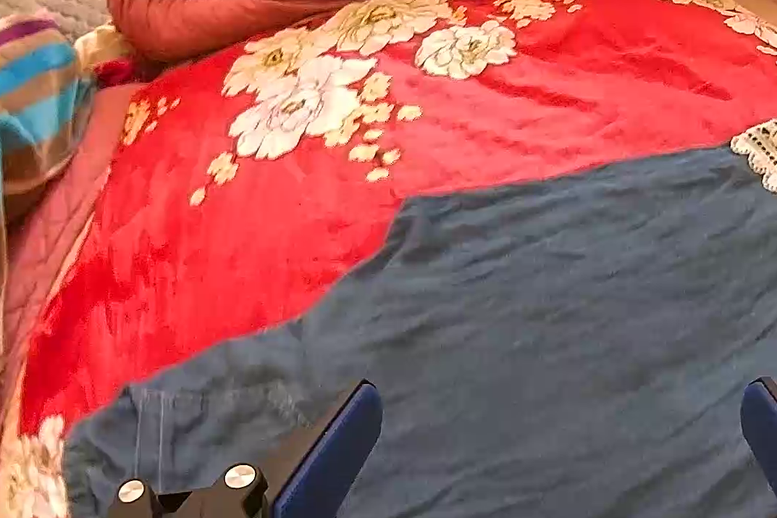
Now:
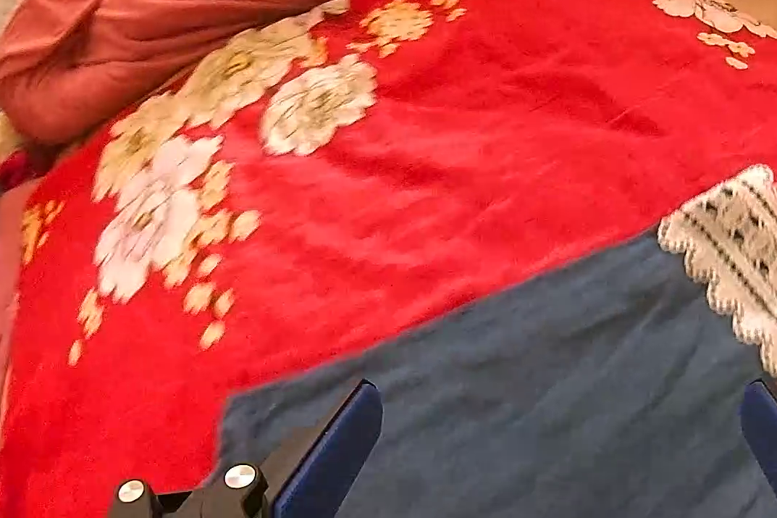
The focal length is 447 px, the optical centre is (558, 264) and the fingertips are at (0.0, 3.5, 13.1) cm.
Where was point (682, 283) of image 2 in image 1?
[746, 170]
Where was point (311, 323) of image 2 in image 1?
[478, 169]
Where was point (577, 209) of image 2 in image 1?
[673, 132]
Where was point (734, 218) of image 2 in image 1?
out of view
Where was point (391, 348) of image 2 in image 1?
[548, 183]
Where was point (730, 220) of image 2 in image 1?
out of view
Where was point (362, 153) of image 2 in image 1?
[510, 82]
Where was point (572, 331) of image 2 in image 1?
[676, 182]
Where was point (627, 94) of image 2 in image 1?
[704, 73]
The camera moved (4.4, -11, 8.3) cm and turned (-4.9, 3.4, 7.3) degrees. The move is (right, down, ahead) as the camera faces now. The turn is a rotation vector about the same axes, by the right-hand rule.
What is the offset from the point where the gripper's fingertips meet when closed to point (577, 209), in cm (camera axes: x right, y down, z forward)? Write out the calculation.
Match in image 1: (673, 132)
Lens distortion: too large to triangulate
Depth by eye ≈ 23.8 cm
Right of the camera = (x − centre x) × depth ÷ focal length = (577 − 558) × 23.8 ÷ 447 = 1.0 cm
Down from the camera = (y − centre y) × depth ÷ focal length = (209 − 264) × 23.8 ÷ 447 = -2.9 cm
Offset = (right, down, depth) − fingertips = (1.0, -2.9, 23.8) − (0.0, 3.5, 13.1) = (1.0, -6.4, 10.7) cm
Is that point where the fingertips would close? no
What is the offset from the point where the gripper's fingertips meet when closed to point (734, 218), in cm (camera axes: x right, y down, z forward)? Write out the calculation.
Match in image 1: out of view, so can't triangulate
Depth by eye ≈ 19.8 cm
Right of the camera ≈ 8.3 cm
Down from the camera ≈ -2.2 cm
Offset = (right, down, depth) − fingertips = (8.3, -2.2, 19.8) − (0.0, 3.5, 13.1) = (8.3, -5.7, 6.7) cm
Is that point where the fingertips would close? no
